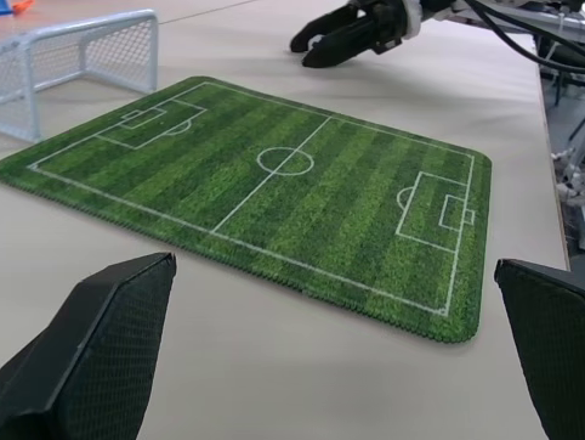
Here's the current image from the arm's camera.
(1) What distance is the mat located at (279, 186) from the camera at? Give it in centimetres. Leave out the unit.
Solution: 25.5
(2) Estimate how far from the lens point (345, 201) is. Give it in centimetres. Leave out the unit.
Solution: 25.3
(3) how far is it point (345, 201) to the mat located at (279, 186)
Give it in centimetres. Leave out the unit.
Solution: 3.5
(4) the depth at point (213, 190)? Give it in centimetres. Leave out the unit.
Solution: 24.3
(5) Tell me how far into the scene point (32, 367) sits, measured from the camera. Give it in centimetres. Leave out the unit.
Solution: 6.0
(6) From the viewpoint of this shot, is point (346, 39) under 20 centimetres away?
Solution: no
